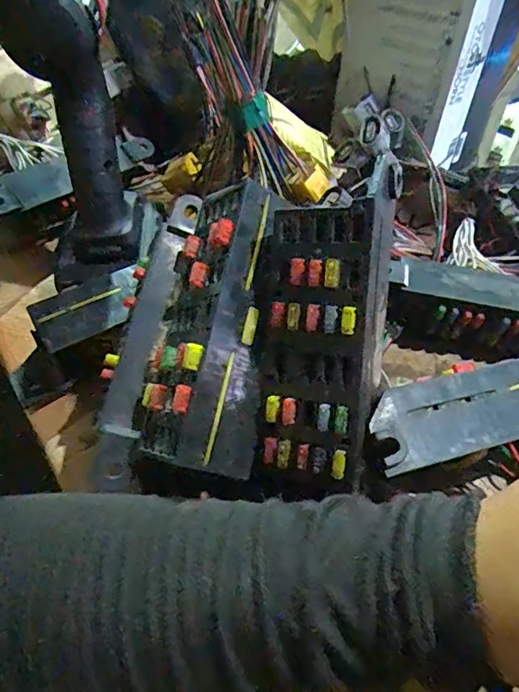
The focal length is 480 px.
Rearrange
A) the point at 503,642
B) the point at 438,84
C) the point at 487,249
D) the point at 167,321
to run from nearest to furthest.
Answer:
the point at 503,642
the point at 167,321
the point at 487,249
the point at 438,84

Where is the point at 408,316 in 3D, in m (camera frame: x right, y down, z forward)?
(0.098, -0.020, 0.318)

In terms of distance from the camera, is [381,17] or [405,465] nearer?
[405,465]

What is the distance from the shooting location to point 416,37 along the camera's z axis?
1.380 ft

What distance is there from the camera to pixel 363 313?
201 mm

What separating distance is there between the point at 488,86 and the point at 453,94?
0.055 meters

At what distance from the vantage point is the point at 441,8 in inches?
15.54

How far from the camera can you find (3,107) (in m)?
0.420

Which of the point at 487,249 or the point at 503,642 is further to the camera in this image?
the point at 487,249

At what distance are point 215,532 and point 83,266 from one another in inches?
9.22

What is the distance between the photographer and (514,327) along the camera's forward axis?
0.998ft

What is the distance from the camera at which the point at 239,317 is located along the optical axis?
222 millimetres

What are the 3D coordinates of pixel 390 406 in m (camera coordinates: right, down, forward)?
(0.059, 0.027, 0.220)

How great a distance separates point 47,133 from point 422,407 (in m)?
0.408

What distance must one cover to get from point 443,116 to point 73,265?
35.1cm

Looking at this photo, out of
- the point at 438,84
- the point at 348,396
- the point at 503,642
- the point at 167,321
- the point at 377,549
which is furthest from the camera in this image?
the point at 438,84

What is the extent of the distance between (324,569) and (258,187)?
166 millimetres

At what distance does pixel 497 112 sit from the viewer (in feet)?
3.500

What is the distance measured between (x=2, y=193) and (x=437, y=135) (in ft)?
1.244

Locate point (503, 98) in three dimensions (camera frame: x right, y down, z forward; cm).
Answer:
(52.7, -53.6, 104.6)

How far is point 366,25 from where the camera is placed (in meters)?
0.451

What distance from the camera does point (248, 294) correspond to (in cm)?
22.4

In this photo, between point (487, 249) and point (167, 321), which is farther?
point (487, 249)
